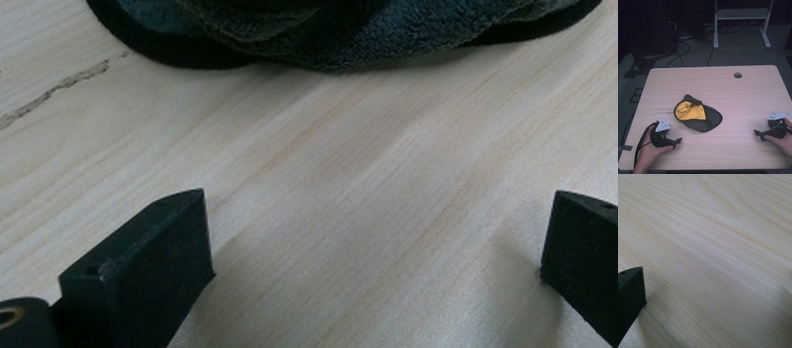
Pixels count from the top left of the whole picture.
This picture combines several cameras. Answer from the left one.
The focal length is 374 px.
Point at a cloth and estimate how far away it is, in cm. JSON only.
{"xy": [349, 18], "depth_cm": 12.0}
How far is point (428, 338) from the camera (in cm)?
9.3
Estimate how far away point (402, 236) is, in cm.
10.5
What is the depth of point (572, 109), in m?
0.126
